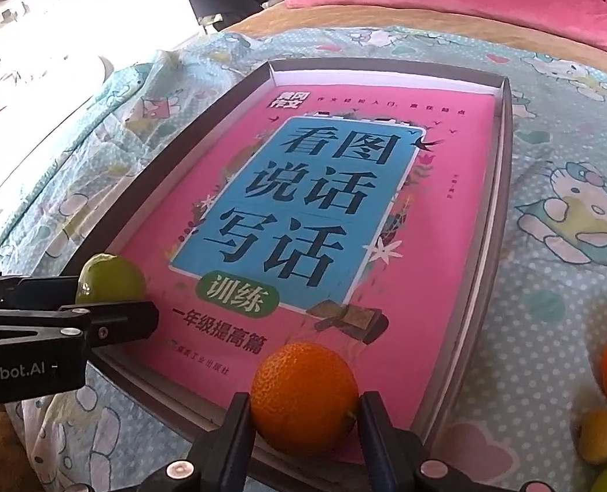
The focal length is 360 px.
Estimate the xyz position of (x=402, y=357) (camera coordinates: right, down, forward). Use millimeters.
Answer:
(41, 45, 138)

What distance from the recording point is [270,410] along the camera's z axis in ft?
0.316

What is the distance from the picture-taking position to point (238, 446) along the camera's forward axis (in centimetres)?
8.1

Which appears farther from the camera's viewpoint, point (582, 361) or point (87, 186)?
point (87, 186)

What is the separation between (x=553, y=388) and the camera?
0.117 meters

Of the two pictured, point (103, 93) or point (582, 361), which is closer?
point (582, 361)

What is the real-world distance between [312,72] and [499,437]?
32.1cm

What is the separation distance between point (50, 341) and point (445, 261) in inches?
6.55

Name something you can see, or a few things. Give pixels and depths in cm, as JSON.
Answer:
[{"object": "bedspread", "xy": [602, 265], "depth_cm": 14.7}, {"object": "orange", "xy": [303, 396], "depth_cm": 9.7}]

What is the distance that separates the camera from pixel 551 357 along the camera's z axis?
0.414 ft

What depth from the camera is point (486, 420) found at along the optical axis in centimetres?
11.8

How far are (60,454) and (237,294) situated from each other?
0.149 meters

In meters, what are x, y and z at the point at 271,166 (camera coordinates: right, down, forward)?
(-0.022, -0.057, 0.245)

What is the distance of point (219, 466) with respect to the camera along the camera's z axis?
2.75 inches

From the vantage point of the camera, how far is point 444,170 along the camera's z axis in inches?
8.10

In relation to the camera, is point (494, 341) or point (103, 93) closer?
point (494, 341)

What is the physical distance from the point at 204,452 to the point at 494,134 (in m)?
0.254

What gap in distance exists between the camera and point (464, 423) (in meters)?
0.120
